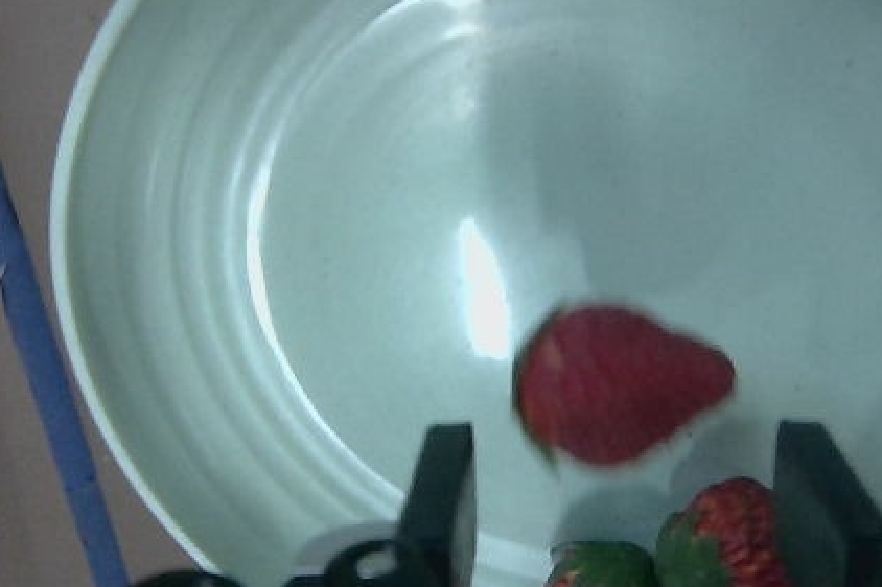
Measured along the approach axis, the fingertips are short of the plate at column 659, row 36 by 30 mm.
